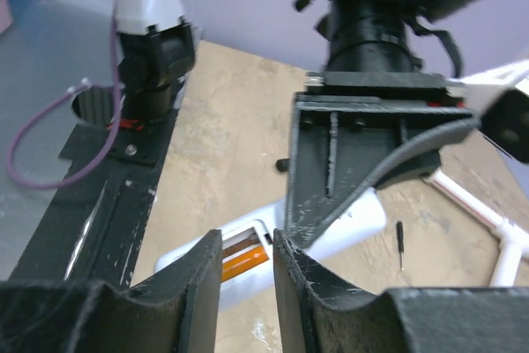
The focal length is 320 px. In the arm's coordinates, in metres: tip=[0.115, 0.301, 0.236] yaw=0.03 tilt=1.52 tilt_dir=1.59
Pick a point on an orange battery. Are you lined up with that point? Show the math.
Orange battery: at (253, 257)
Spot straight below the gripper: (188, 348)
Gap right in the picture ≈ 0.012 m
Gap up in the picture ≈ 0.008 m
Picture right, in the arm's axes = (cos(yaw), sin(yaw)) = (cos(0.03), sin(0.03)) = (1.000, 0.030)
Picture up, in the arm's axes = (-sin(yaw), cos(yaw)) = (-0.030, 1.000)
Move = gap right × picture right + gap up × picture up = 0.012 × (1.000, 0.030) + 0.008 × (-0.030, 1.000) = (0.012, 0.008) m
Target = tip + move = (0.115, 0.301) + (0.012, 0.008) = (0.127, 0.309) m
Distance to move = √(0.012² + 0.008²) = 0.014 m
Lined up (within 0.02 m)? 0.014 < 0.02, so yes
